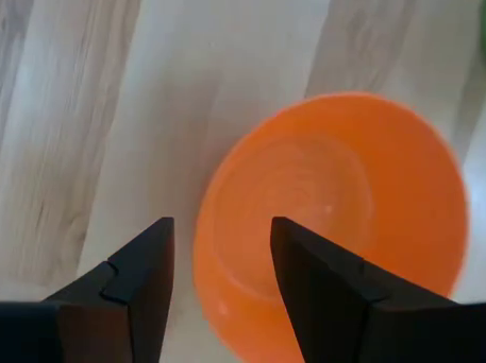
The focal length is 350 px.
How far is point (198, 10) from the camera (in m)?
0.155
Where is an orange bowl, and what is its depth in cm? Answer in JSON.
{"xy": [351, 214], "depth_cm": 17.5}
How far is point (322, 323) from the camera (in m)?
0.074
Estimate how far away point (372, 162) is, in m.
0.163
